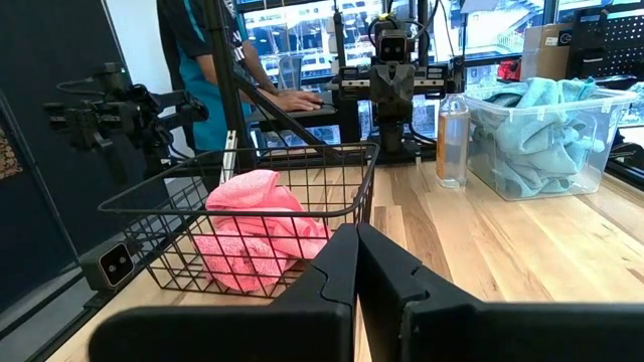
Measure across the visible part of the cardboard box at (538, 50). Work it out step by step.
Physical size ≈ 27.5 cm
Opposite edges: (523, 49), (567, 53)
Apparent size = √((567 − 523)² + (53 − 49)²) = 44 px
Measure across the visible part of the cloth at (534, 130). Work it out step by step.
Physical size ≈ 18.4 cm
Opposite edges: (528, 80), (542, 192)
Apparent size = √((542 − 528)² + (192 − 80)²) = 113 px
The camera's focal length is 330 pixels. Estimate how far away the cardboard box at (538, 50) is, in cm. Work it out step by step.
Distance from the camera = focal length × physical size / apparent size = 330 × 27.5 / 44 = 206.2 cm
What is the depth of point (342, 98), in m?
0.594
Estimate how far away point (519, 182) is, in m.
0.499
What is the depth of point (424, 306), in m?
0.056
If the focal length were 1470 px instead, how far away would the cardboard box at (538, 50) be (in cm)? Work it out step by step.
Distance from the camera = focal length × physical size / apparent size = 1470 × 27.5 / 44 = 918.8 cm
